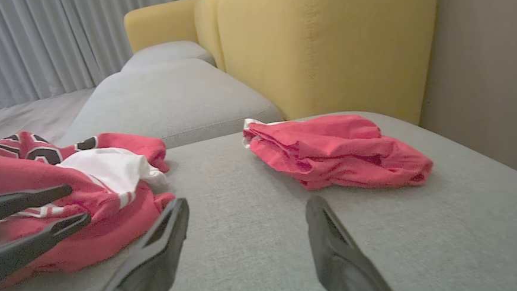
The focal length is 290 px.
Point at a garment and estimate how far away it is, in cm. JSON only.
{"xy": [330, 149], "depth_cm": 27.3}
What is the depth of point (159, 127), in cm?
64.9
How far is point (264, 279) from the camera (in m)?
0.216
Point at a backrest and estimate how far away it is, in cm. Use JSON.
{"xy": [326, 10], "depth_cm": 53.6}
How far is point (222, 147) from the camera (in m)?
0.429
